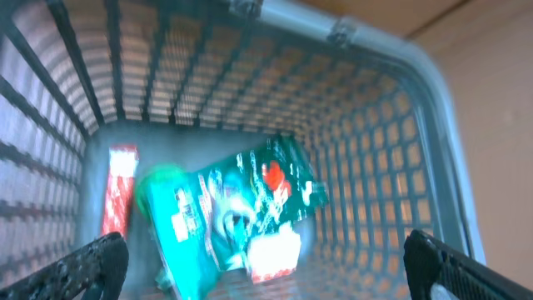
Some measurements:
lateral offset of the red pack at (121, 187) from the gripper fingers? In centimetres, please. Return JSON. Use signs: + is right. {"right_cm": -18.6}
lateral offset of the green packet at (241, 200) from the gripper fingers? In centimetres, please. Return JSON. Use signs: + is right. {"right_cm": -3.7}
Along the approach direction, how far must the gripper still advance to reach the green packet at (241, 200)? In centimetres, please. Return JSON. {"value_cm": 25.2}
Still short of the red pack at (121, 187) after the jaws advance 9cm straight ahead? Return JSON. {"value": true}
